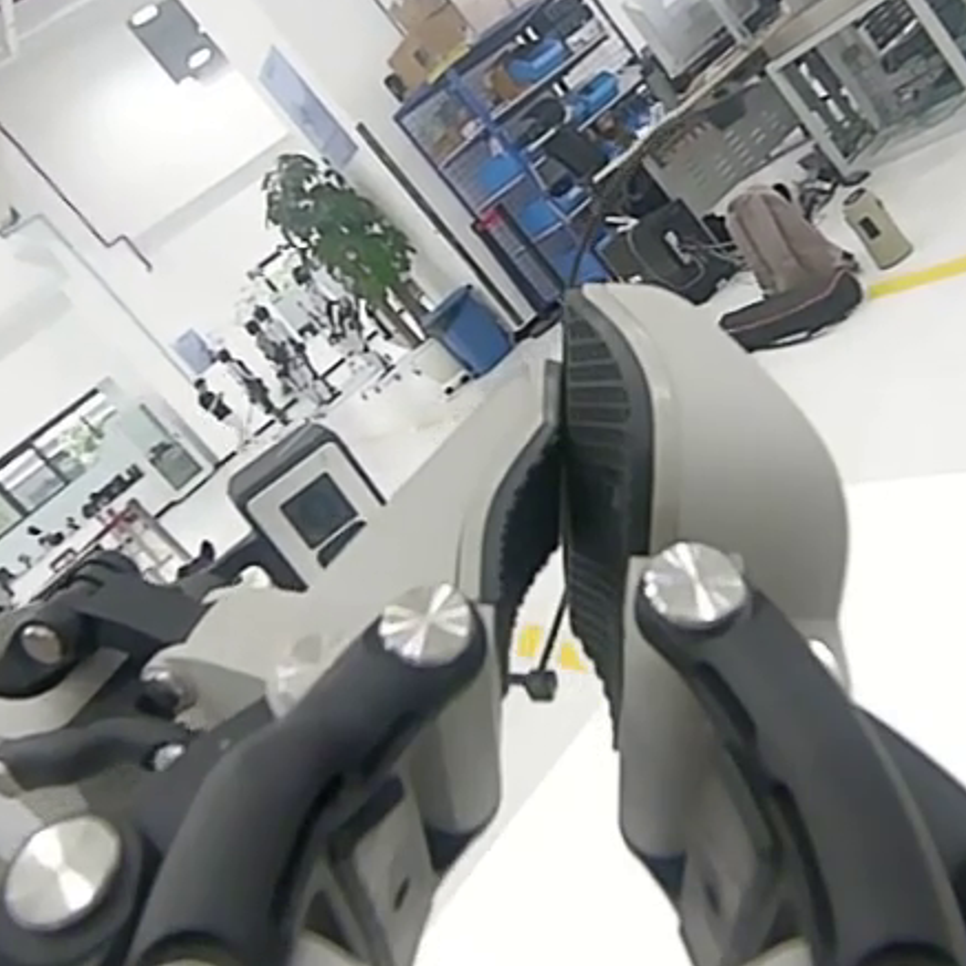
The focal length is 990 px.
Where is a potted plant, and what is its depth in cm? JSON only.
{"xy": [321, 211], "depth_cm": 549.4}
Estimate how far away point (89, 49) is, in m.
7.006
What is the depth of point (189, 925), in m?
0.071
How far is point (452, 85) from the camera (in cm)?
478.6
